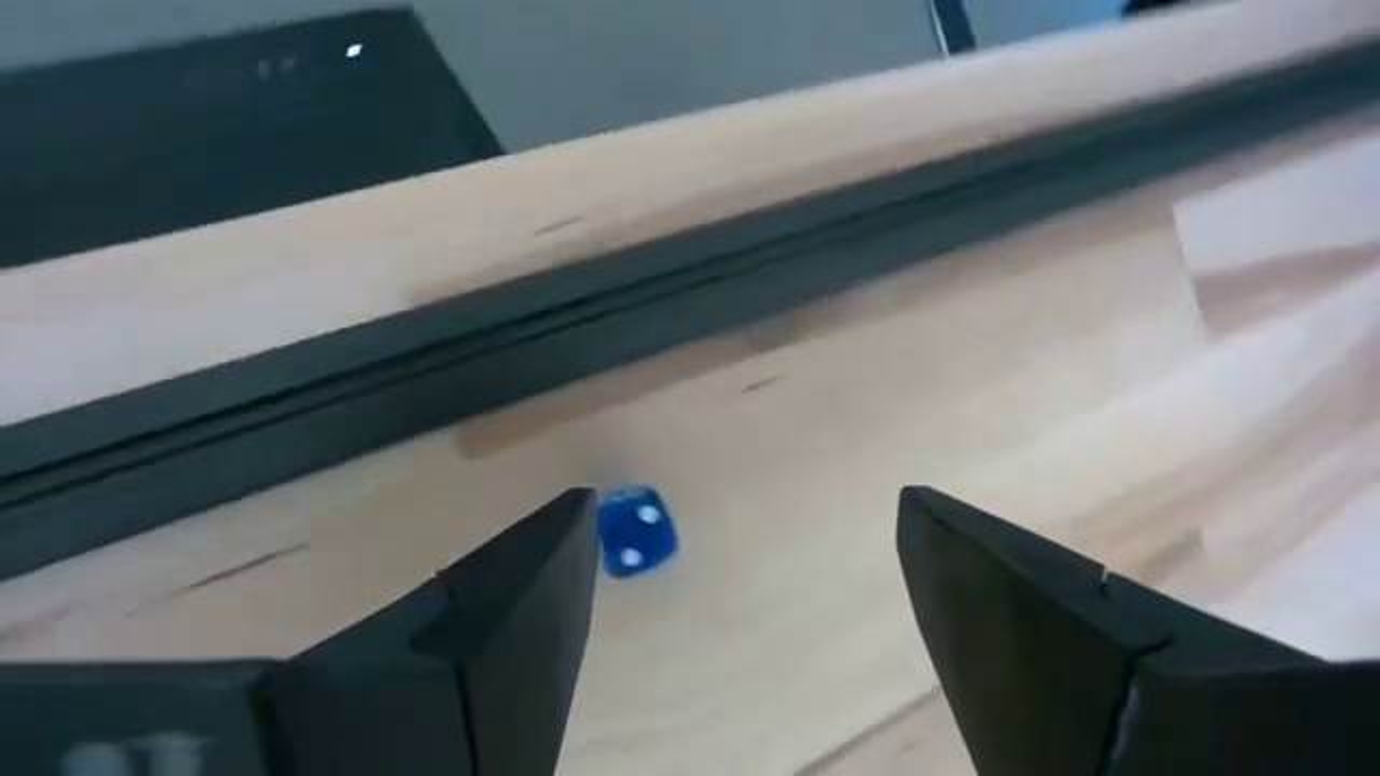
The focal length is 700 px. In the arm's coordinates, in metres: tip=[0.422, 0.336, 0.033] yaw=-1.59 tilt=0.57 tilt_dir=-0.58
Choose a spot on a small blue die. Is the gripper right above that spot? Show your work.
Small blue die: pixel (639, 542)
Where the gripper would land: (693, 508)
Gap right in the image ≈ -0.012 m
Gap up in the image ≈ -0.006 m
Image right, in the arm's axes = (cos(yaw), sin(yaw)) = (cos(-1.59), sin(-1.59)) = (-0.019, -1.000)
Image up, in the arm's axes = (-sin(yaw), cos(yaw)) = (1.000, -0.019)
Move = gap right × image right + gap up × image up = -0.012 × (-0.019, -1.000) + (-0.006) × (1.000, -0.019) = (-0.006, 0.012) m
Target = tip + move = (0.422, 0.336) + (-0.006, 0.012) = (0.416, 0.348) m
Distance to move = √((-0.006)² + 0.012²) = 0.013 m
Lined up (within 0.02 m)? 0.013 < 0.02, so yes
